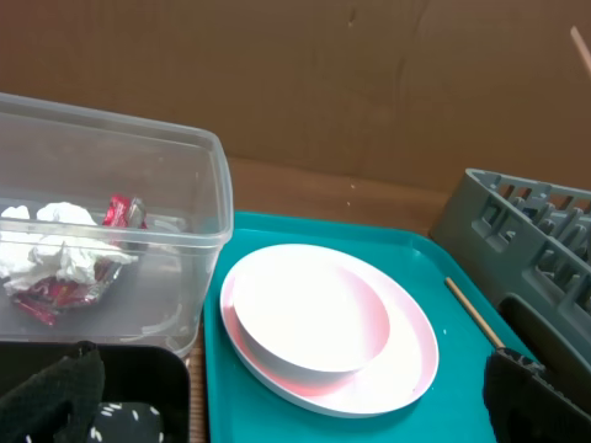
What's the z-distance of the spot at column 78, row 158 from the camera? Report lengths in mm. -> Roughly 366mm.
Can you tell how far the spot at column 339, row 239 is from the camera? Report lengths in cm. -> Roughly 48.2cm.
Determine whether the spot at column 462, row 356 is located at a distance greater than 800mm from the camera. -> No.
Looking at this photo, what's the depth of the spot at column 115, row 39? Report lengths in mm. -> Roughly 500mm.
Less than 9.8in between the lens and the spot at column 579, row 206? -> No.
